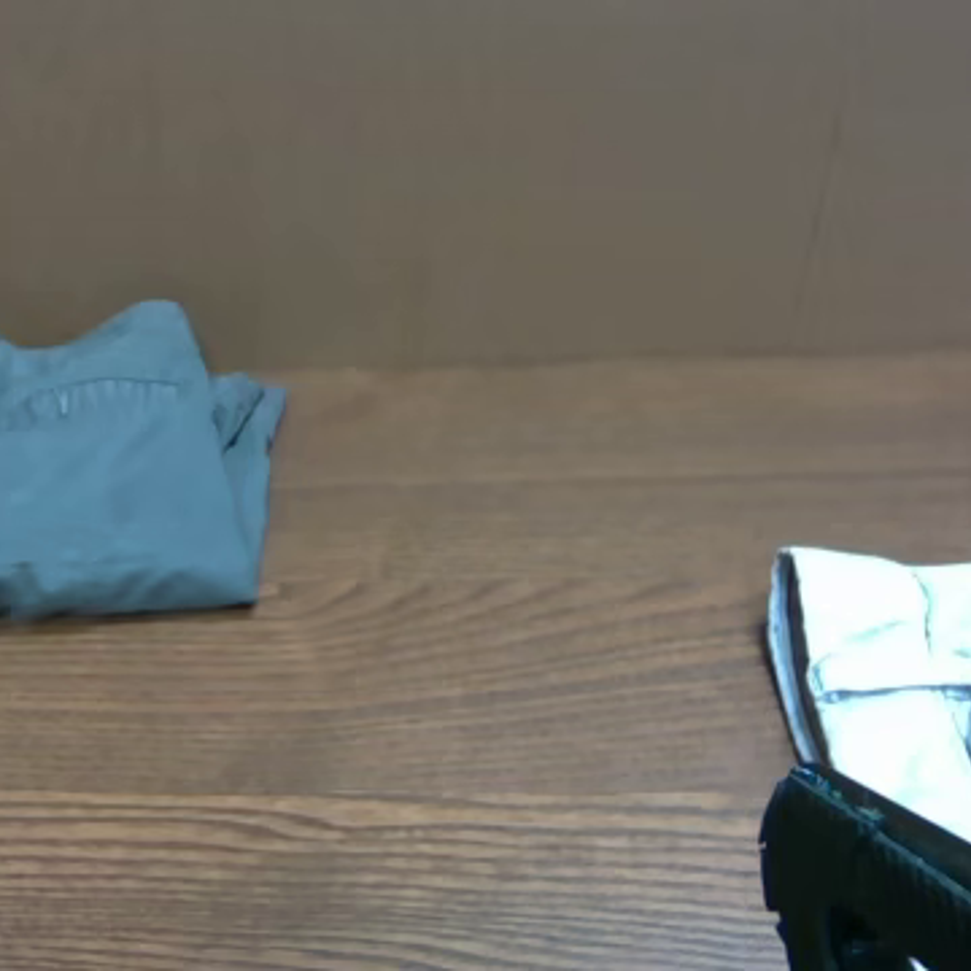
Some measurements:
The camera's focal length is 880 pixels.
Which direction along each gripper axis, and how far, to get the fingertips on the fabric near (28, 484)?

Left: 16.5 centimetres, down: 11.9 centimetres, forward: 32.2 centimetres

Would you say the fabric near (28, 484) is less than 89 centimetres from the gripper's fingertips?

Yes

